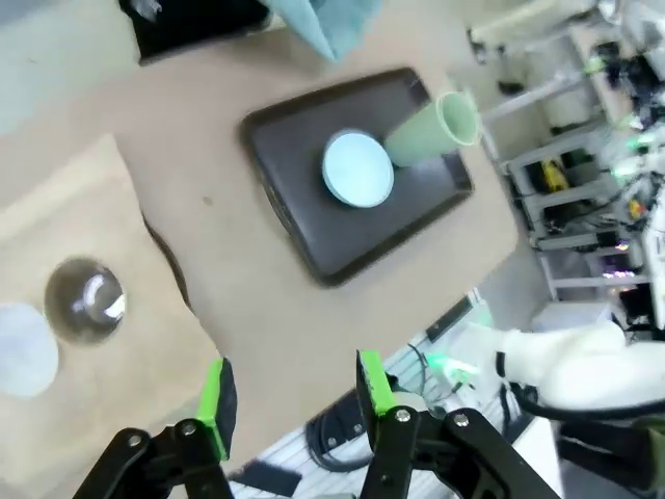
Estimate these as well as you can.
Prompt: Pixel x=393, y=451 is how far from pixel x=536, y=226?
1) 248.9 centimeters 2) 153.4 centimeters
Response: 1

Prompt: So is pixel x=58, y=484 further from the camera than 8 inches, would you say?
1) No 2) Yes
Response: 2

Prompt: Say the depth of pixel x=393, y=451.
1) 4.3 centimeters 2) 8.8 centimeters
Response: 2

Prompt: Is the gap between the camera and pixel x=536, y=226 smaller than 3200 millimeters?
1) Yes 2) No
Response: 1

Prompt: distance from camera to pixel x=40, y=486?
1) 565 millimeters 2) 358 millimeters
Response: 2

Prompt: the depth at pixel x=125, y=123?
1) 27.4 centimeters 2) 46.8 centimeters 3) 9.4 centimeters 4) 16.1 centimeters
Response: 2

